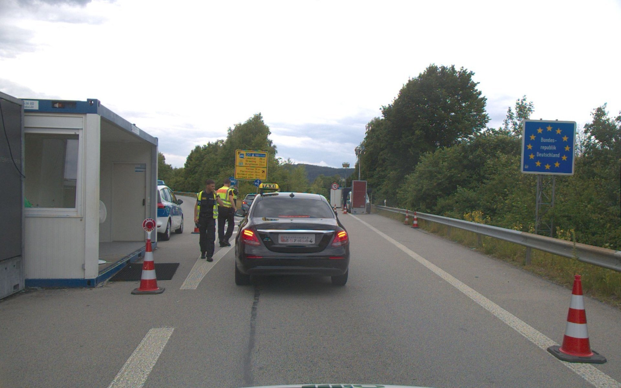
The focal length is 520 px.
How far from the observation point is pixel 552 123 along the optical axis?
1521cm

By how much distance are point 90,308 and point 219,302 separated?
5.37 feet

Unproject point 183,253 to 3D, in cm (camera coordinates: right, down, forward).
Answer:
(-323, 145, 1273)

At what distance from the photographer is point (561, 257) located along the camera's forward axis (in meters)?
10.9

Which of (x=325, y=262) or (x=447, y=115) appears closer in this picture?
(x=325, y=262)

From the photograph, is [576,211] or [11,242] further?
[576,211]

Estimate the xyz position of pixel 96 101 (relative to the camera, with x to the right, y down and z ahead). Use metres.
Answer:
(-3.37, -1.31, 8.03)

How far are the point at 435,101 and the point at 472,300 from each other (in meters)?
37.5

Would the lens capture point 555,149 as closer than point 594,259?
No

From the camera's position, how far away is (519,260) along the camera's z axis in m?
12.6

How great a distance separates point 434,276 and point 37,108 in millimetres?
7236

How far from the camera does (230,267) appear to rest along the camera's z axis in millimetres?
10440

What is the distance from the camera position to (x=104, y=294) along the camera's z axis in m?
7.68

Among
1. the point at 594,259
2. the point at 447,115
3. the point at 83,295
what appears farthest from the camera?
the point at 447,115

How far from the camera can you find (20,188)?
761 centimetres

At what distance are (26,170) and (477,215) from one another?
15524 mm

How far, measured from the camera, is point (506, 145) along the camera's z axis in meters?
26.5

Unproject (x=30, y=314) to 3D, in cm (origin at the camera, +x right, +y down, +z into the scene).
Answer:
(-343, 142, 629)

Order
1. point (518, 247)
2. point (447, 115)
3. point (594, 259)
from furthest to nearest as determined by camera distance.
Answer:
1. point (447, 115)
2. point (518, 247)
3. point (594, 259)

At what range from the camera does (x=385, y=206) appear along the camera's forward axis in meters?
42.0

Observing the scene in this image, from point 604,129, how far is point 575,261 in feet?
24.4

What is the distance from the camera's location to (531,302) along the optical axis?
7.58 metres

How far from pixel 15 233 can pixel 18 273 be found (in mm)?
588
